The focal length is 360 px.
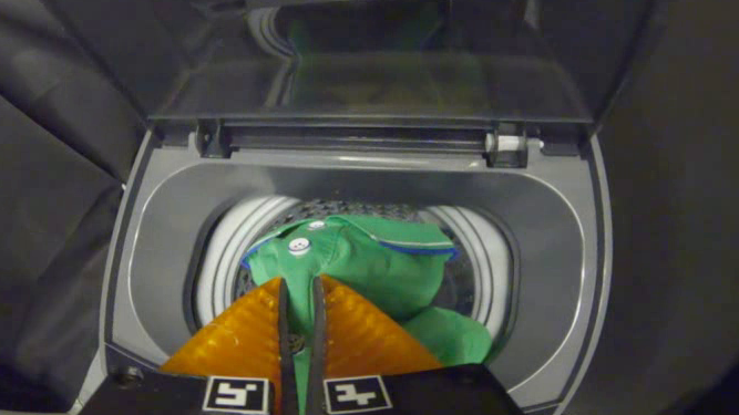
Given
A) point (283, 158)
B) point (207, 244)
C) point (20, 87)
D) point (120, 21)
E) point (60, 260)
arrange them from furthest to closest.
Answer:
1. point (60, 260)
2. point (20, 87)
3. point (207, 244)
4. point (283, 158)
5. point (120, 21)

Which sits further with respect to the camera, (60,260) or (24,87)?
(60,260)

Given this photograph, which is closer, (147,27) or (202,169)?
(147,27)

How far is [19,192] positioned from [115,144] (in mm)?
358

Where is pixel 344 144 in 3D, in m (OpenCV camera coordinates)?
(-0.016, -0.047, 0.227)

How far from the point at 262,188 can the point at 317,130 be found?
77mm

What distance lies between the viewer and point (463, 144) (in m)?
0.21

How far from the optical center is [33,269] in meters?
0.75

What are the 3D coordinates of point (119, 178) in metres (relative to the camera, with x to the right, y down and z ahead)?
(-0.803, -0.071, 0.952)

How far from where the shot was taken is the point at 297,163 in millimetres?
233

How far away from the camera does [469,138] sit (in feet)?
0.70

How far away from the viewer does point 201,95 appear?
20.2 cm

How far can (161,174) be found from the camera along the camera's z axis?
0.24m

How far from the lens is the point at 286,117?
0.720 ft

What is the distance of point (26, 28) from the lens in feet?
1.16

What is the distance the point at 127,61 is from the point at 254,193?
153 millimetres

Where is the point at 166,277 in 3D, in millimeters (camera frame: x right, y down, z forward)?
(-154, 71, 246)

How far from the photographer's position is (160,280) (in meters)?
0.24

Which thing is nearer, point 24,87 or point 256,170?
point 256,170

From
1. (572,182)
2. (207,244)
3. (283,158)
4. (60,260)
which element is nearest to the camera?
(572,182)

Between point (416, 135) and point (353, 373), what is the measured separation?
17.1 centimetres

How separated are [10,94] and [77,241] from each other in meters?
0.64

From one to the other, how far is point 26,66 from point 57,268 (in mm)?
790
